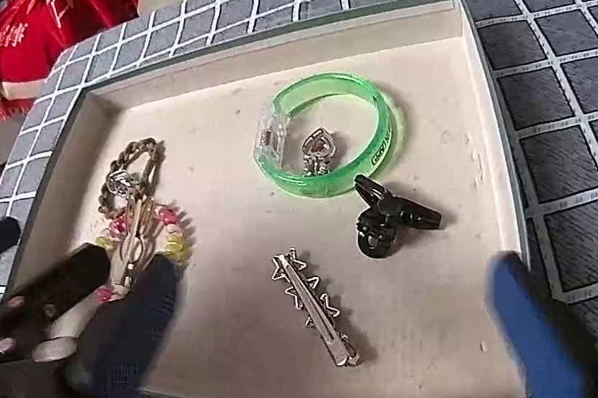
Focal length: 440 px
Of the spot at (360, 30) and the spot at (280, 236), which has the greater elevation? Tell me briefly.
The one that's higher is the spot at (360, 30).
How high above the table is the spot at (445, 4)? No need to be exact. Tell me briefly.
Relative to the table, the height of the spot at (445, 4) is 1 inch.
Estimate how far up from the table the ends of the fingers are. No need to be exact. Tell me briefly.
To bring its tips level with the table, the hand must descend 3 inches.
